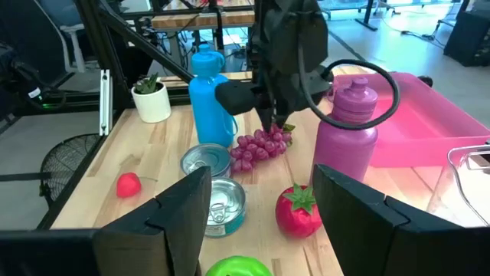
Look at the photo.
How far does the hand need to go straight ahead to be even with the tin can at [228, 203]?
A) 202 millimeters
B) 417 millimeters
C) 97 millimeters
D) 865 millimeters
A)
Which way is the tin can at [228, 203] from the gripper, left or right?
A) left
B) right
A)
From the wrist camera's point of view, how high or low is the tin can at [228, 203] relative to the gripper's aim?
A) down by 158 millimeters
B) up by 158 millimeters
A)
